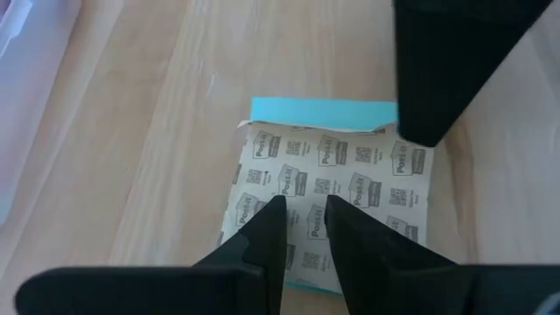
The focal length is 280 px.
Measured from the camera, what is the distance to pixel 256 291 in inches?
1.98

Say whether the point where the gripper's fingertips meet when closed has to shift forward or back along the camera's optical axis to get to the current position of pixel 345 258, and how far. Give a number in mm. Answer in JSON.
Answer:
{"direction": "back", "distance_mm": 24}

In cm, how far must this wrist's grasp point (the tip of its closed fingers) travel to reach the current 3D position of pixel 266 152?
2.8

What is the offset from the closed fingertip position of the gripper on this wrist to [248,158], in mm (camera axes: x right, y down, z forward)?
(-23, -20, 2)

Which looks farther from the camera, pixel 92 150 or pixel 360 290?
pixel 92 150

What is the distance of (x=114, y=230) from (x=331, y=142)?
90 millimetres

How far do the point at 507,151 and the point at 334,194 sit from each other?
62 millimetres

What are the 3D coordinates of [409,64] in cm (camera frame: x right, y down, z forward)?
(3.3, -2.5, 7.3)

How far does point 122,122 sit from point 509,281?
0.14 meters

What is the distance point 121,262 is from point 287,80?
0.313 feet

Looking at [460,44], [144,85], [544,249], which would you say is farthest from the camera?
[144,85]

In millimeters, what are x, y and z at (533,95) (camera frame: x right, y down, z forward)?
(93, -24, 104)

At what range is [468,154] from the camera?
0.327ft

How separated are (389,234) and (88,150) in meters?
0.12

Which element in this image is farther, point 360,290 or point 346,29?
point 346,29

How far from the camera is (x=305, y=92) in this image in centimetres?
11.8

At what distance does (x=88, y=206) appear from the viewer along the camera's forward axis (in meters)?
0.11

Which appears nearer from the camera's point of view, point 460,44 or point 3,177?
point 460,44

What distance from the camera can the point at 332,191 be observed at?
0.351 feet

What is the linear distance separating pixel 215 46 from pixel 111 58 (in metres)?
0.05

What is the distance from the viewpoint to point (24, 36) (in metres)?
0.15

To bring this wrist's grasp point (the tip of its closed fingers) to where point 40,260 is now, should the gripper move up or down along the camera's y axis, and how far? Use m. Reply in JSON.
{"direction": "down", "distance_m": 0.019}

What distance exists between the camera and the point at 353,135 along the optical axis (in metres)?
0.11

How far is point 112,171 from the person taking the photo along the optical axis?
0.12 m

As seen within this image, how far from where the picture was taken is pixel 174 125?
0.12m

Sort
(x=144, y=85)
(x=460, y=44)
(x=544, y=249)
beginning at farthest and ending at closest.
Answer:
(x=144, y=85), (x=544, y=249), (x=460, y=44)

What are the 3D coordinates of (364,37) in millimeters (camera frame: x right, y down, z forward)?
(36, -54, 124)
